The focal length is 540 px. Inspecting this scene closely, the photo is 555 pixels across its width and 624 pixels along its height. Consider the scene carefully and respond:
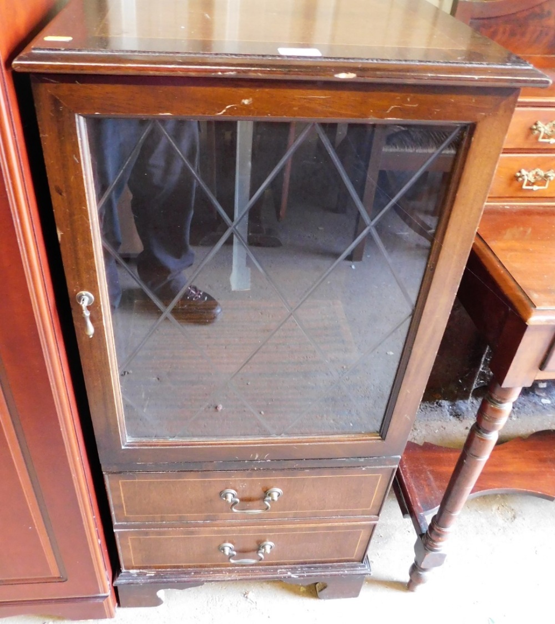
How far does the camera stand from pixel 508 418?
1.43 metres

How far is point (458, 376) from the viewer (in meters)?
1.32

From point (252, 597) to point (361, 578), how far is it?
0.71 feet

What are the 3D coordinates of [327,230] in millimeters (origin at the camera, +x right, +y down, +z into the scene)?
(59, -97, 644)

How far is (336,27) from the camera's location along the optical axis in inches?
24.8

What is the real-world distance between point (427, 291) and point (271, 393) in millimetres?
271

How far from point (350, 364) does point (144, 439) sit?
33 centimetres

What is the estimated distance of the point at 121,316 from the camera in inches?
26.9

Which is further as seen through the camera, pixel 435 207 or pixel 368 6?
pixel 368 6

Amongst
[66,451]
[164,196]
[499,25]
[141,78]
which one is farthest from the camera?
[499,25]

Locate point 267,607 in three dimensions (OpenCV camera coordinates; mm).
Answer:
(-19, 568, 1039)

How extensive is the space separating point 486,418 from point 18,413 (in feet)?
2.16

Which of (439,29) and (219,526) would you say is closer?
(439,29)

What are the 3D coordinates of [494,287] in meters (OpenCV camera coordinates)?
(0.30, -0.03, 0.74)

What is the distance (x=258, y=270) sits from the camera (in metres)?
0.67

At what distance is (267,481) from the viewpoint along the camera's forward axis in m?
0.87

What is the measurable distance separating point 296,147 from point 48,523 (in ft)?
2.16

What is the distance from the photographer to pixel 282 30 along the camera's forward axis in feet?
1.98

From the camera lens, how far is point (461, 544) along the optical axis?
1.17 metres

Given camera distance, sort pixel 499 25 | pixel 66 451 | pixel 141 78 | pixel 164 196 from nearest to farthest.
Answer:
pixel 141 78 < pixel 164 196 < pixel 66 451 < pixel 499 25

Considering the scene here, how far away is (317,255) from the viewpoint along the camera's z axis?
2.19 ft

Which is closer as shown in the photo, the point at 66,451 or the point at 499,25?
the point at 66,451

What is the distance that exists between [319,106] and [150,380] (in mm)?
434
